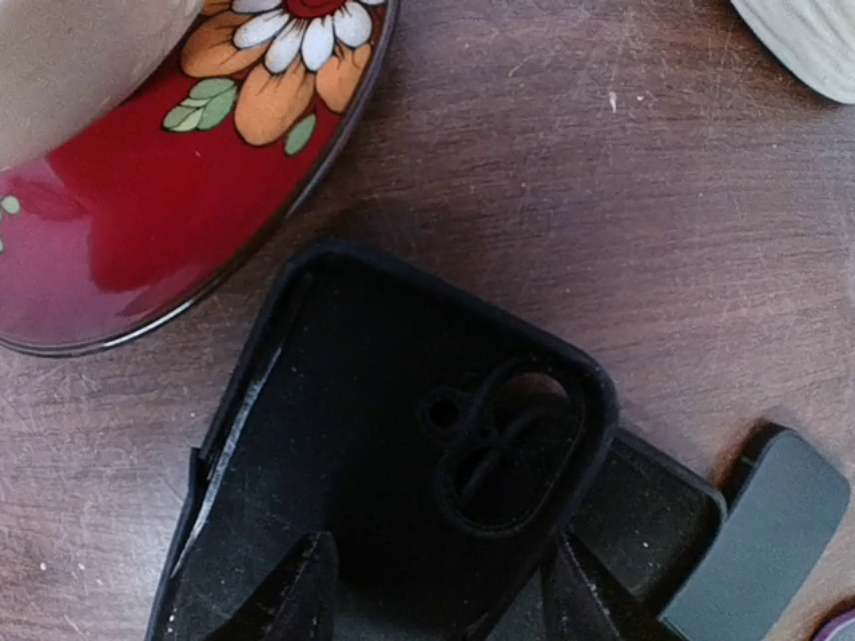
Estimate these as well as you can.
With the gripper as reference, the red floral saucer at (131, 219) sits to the left.
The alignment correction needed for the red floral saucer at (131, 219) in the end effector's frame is 7.2 cm to the left and 7.3 cm up.
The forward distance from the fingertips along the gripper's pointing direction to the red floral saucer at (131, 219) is 2.6 cm.
